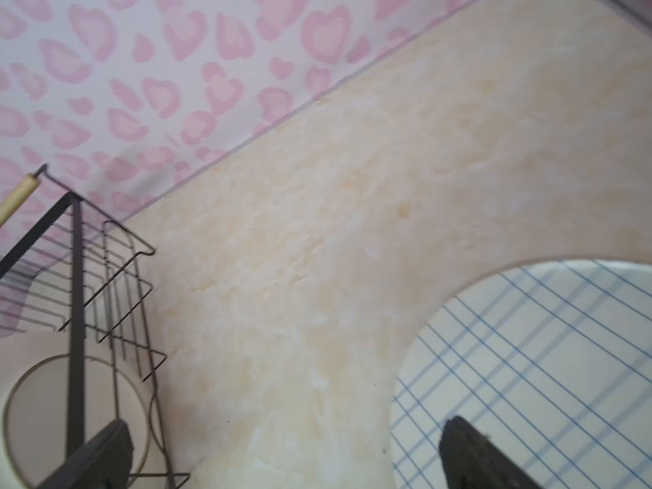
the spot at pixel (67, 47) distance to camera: 41 centimeters
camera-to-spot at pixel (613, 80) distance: 33 centimeters
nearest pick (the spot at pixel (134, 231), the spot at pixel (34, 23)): The spot at pixel (34, 23)
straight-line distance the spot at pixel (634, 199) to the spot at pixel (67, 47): 65 centimeters
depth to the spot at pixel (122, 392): 30 centimeters
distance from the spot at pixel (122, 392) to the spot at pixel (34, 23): 46 centimeters
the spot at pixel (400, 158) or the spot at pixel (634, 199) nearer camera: The spot at pixel (634, 199)
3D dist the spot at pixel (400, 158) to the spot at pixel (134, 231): 51 centimeters
